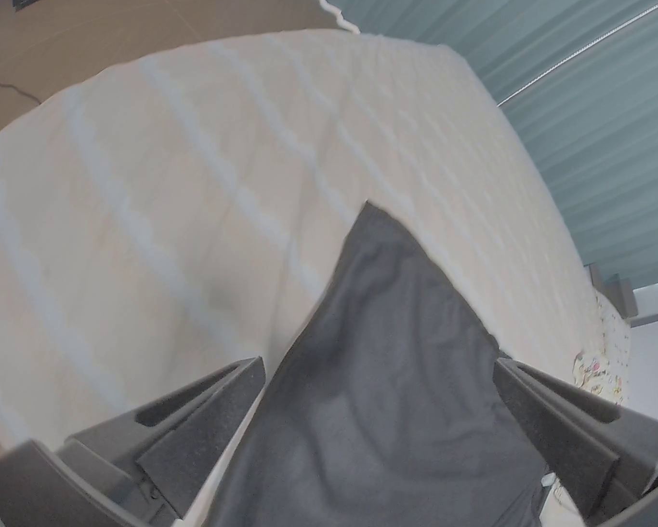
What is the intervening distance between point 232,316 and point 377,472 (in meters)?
0.171

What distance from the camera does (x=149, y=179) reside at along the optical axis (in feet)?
0.510

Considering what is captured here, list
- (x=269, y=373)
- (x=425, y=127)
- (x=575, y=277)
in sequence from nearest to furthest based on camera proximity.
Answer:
(x=269, y=373)
(x=425, y=127)
(x=575, y=277)

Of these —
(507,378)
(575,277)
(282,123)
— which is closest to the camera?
(507,378)

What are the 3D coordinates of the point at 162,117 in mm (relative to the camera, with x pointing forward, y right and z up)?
(163, -136, 109)

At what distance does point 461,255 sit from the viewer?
31.0cm

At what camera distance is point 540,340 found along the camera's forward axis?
0.389 meters

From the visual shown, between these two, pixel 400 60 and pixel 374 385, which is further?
pixel 400 60

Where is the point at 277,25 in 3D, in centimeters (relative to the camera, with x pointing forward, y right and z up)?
(89.6, -30.3, 111.1)

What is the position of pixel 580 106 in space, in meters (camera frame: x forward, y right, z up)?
(0.707, 1.238, 0.792)

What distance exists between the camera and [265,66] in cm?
22.3

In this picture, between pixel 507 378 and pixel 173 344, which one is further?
pixel 173 344

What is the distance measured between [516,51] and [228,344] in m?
1.593

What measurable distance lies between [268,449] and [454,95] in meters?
0.778

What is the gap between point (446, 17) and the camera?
0.855 meters

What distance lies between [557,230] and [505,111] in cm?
75.2

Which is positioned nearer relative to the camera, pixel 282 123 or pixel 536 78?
pixel 282 123

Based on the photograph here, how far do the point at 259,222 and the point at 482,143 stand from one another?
23.57 inches

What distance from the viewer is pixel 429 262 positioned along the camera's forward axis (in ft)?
0.849

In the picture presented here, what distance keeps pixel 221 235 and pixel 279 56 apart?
0.225 metres

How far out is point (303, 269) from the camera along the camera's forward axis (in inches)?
7.94

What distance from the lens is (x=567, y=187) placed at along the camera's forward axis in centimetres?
101.0

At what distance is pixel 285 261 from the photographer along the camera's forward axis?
19.5 cm
